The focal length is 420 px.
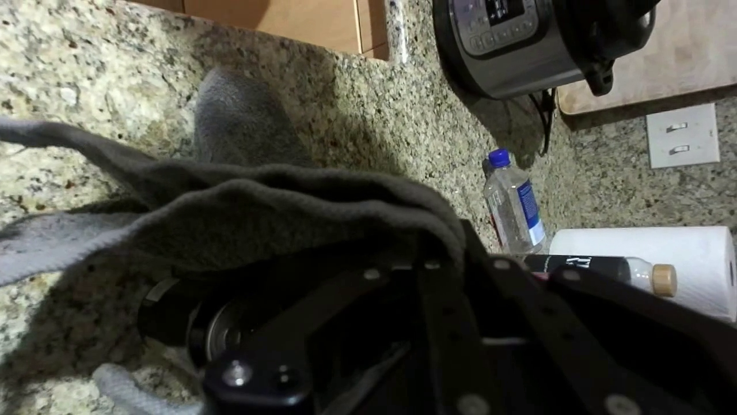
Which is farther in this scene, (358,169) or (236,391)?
(358,169)

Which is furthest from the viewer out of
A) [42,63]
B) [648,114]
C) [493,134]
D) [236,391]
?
[648,114]

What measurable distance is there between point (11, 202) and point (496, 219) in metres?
0.622

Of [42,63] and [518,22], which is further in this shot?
[518,22]

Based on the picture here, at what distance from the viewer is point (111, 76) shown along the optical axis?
0.328m

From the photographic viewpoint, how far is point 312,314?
0.103 metres

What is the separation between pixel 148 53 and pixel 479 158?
1.656ft

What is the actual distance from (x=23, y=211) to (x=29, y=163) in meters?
0.033

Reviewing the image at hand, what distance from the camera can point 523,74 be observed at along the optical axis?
0.593m

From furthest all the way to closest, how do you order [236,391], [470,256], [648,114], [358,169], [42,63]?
[648,114] → [358,169] → [42,63] → [470,256] → [236,391]

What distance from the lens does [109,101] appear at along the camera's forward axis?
0.325 metres

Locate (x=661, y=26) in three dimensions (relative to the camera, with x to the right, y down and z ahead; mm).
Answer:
(557, -349, 810)

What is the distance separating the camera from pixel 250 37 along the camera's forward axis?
41.6 centimetres

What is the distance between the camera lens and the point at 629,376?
7.6 centimetres

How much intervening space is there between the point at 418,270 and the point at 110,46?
331 mm

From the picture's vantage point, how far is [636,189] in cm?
92.1

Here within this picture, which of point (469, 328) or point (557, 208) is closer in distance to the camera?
point (469, 328)

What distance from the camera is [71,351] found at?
11.59 inches

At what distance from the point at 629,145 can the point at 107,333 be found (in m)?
1.000

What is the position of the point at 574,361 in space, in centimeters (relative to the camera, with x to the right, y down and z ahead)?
(3.9, 2.9, 8.1)

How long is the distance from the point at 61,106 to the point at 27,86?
0.022 meters

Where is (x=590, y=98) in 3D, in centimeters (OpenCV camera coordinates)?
(47.4, -23.7, 91.5)

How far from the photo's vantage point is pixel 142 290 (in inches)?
12.92
